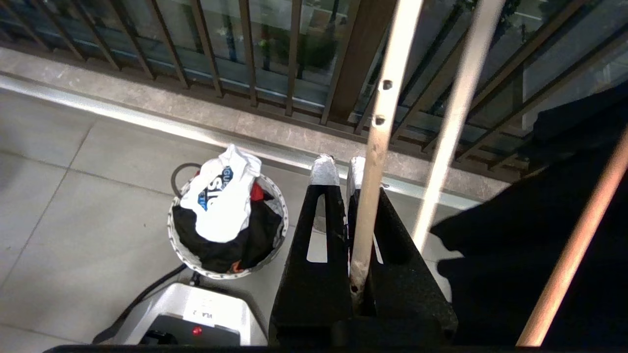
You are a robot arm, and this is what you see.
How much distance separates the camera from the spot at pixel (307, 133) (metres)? About 1.194 metres.
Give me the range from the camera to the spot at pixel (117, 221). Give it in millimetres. Its depth is about 1298 millimetres.
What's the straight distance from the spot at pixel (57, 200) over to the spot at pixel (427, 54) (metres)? Around 1.484 metres, point to point.
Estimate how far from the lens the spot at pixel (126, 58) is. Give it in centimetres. Estimated at 112.0 centimetres.
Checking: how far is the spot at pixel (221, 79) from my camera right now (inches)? Roughly 43.6 inches.
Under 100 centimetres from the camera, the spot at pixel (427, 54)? Yes
